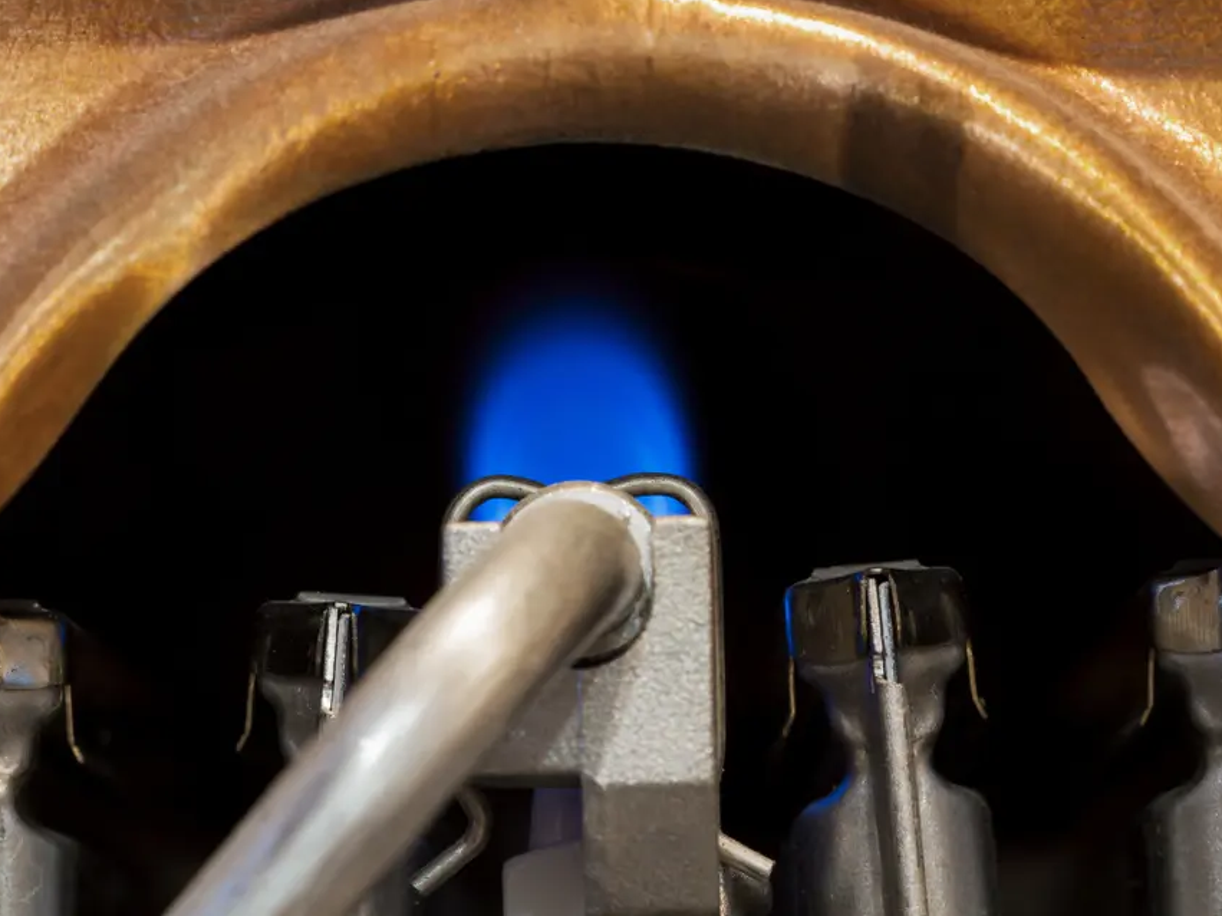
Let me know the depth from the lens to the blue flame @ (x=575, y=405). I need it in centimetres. 12.3 cm
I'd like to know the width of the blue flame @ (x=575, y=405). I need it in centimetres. 1.2 cm
